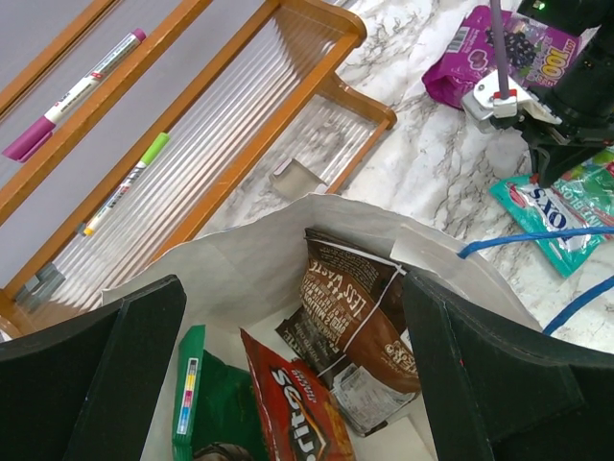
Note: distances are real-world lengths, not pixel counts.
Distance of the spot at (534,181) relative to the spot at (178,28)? ~42.4 cm
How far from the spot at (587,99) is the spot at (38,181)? I'd say 47.0 cm.
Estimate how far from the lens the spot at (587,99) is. Somewhere near 34.3 cm.
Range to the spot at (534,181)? The camera is 45.7 cm from the spot at (534,181).
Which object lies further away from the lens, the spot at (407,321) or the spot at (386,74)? Looks like the spot at (386,74).
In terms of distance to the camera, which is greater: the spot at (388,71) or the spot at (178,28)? Farther: the spot at (388,71)
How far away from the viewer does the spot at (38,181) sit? Roughly 27.5 cm from the viewpoint.
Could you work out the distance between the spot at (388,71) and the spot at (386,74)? Straight line: 0.6 cm.
